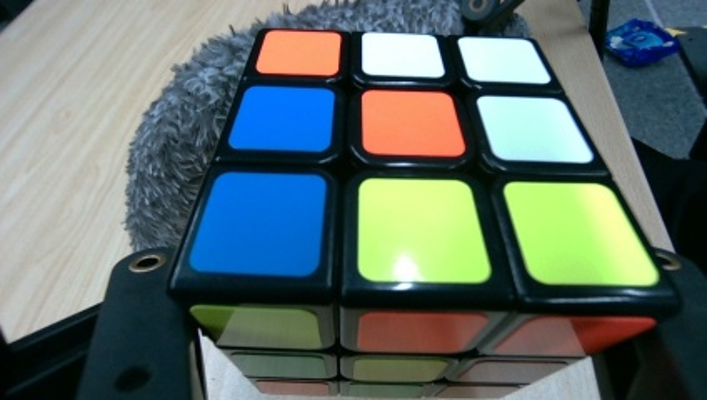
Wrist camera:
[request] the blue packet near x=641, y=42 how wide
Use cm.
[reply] 16.8
